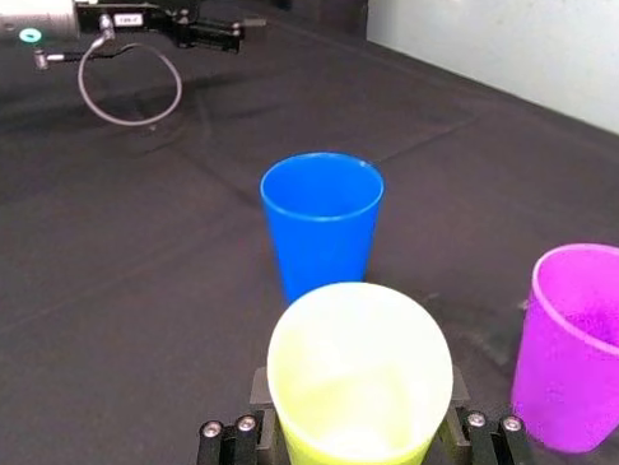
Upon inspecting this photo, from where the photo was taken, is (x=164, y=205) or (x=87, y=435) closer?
(x=87, y=435)

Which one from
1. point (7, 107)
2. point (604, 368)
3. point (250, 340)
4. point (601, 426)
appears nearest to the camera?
point (604, 368)

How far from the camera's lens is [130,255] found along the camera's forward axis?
13.57 inches

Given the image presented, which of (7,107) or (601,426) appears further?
(7,107)

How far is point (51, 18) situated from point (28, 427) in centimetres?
29.9

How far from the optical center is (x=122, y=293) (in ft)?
1.037

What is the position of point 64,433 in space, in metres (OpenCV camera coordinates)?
(-0.117, 0.096, 0.242)

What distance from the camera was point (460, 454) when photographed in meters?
0.151

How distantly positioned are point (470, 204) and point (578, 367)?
0.707ft

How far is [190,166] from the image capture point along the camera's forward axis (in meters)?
0.436

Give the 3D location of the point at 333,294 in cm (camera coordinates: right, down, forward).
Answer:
(0.8, 2.1, 17.0)

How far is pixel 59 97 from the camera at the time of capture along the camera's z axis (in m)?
0.552

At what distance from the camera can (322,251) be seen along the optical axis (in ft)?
0.826

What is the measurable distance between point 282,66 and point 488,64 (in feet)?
1.430

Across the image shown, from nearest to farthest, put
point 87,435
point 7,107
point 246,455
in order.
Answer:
point 246,455 → point 87,435 → point 7,107

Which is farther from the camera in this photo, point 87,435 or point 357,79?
point 357,79

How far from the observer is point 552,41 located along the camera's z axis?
2.487 feet

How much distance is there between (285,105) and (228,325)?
308 millimetres

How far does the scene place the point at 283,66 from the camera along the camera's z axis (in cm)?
62.4

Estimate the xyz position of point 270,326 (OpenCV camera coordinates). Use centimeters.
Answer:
(-2.2, 5.5, 29.4)

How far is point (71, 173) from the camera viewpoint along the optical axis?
1.402ft

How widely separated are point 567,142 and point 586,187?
0.263 feet
